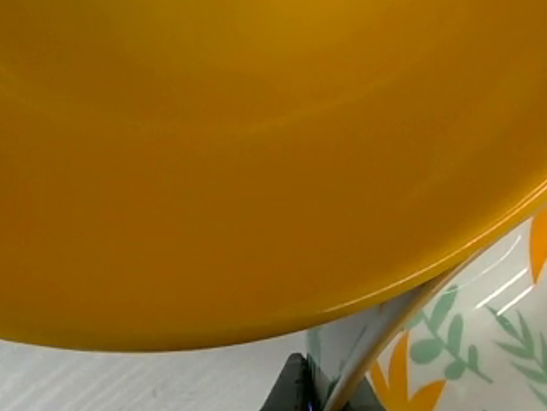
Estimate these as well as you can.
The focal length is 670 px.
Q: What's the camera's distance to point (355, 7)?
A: 4.7 inches.
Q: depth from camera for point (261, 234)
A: 3.8 inches.
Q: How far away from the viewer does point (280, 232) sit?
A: 3.8 inches.
